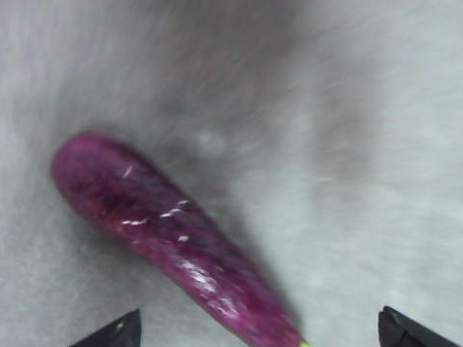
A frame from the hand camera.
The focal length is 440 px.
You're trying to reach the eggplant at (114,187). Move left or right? My answer: left.
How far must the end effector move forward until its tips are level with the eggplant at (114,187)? It's 8.3 centimeters.
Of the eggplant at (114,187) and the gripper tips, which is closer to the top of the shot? The eggplant at (114,187) is closer to the top edge than the gripper tips.
